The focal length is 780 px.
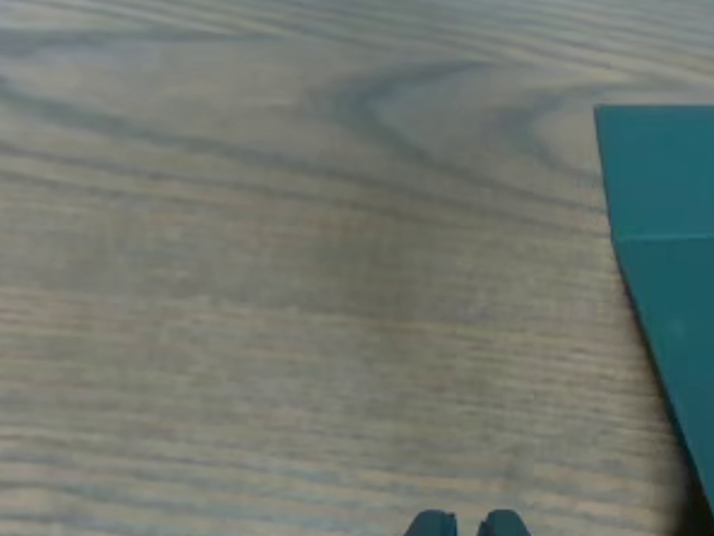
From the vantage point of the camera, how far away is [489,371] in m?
0.367

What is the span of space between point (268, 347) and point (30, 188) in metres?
0.138

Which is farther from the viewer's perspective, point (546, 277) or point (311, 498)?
point (546, 277)

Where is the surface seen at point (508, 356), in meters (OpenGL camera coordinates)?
(0.073, -0.043, -0.369)

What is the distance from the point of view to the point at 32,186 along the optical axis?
0.395 meters

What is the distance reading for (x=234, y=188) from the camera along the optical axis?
39.5 cm

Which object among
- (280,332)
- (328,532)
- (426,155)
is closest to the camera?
(328,532)

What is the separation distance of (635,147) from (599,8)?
0.292 feet

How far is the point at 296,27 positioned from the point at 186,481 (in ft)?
0.776

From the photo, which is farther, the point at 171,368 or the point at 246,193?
the point at 246,193

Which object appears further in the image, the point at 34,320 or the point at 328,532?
the point at 34,320

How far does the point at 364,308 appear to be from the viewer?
376 mm

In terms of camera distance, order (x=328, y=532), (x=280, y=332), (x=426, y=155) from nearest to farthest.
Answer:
(x=328, y=532) → (x=280, y=332) → (x=426, y=155)

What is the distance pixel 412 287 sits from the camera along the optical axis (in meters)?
0.380

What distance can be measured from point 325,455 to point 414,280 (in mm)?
93

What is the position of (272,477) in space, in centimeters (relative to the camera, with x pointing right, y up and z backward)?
(-3.6, -9.3, -35.3)

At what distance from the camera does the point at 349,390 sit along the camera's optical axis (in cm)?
36.4

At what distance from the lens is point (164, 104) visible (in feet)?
1.343

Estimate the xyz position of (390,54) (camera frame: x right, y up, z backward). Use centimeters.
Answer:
(1.9, 11.4, -42.0)

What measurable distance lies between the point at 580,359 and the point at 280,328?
144 millimetres

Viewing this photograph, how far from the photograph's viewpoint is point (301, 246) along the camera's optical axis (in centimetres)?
38.6

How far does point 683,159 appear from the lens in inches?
15.77

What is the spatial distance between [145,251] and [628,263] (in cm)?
23.4
